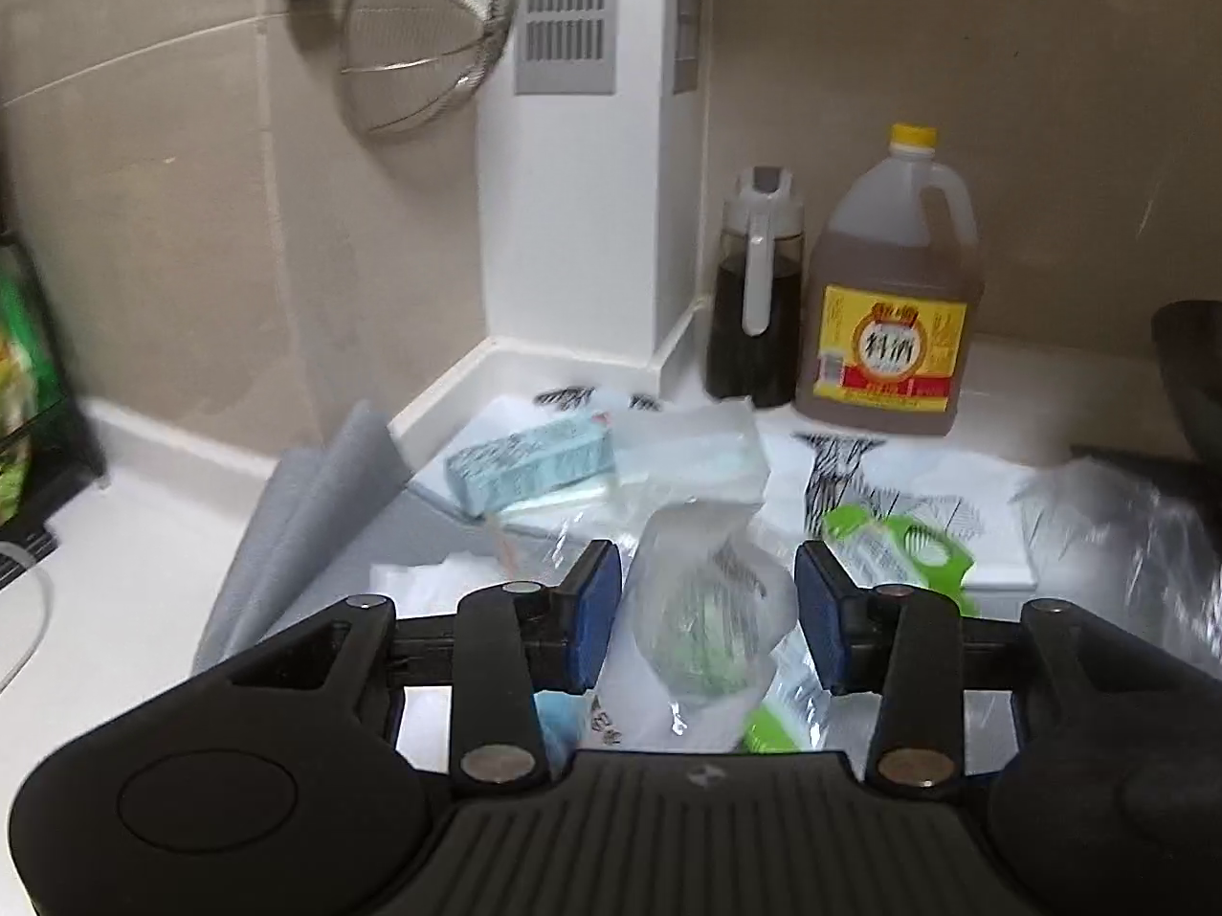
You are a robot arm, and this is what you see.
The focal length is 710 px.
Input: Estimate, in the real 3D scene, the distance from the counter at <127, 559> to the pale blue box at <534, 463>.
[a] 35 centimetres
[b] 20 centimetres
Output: [a] 35 centimetres
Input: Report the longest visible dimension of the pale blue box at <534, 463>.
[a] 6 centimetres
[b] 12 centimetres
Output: [b] 12 centimetres
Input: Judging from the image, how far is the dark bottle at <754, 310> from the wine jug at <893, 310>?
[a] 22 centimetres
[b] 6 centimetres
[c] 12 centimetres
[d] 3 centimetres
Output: [c] 12 centimetres
